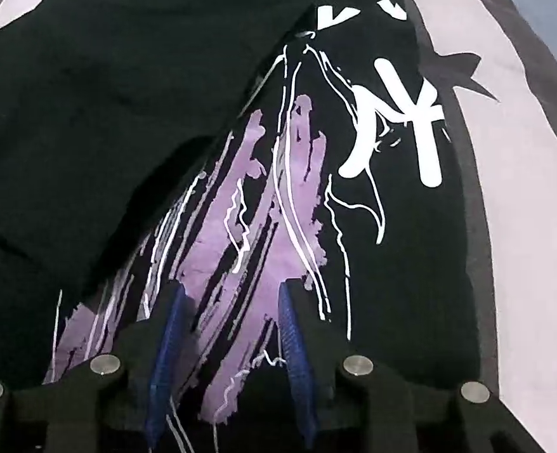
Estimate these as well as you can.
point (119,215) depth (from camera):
0.137 m
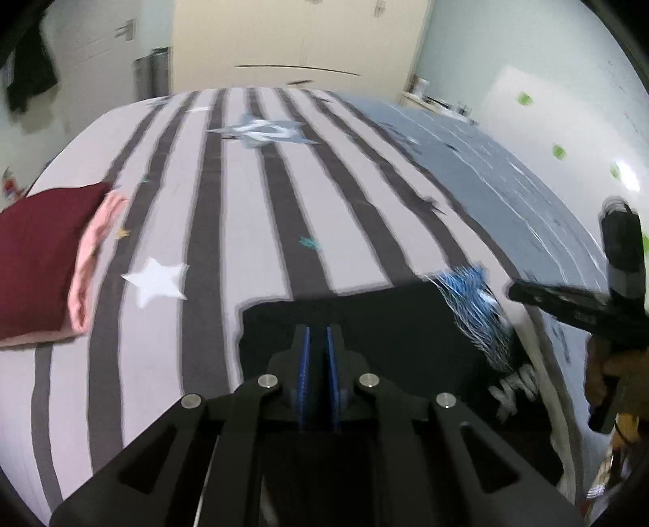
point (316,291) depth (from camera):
0.212 m
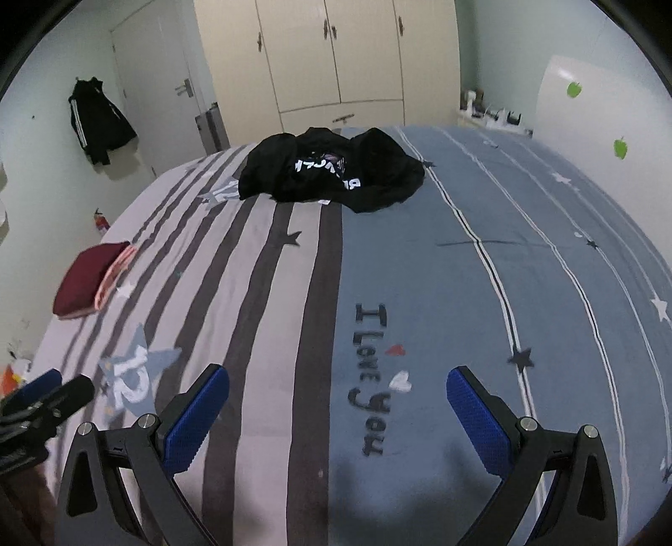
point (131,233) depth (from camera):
0.619 m
